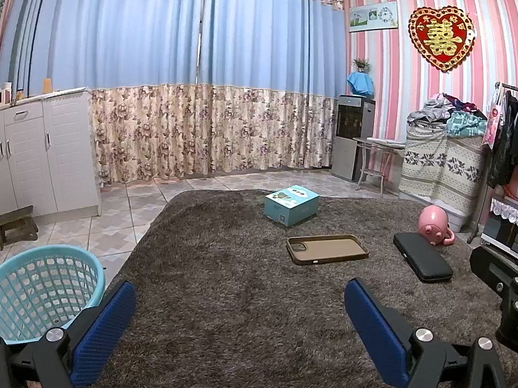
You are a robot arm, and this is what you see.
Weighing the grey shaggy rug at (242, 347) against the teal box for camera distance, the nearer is the grey shaggy rug.
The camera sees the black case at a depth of 13.6 inches.
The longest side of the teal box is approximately 4.9 inches.
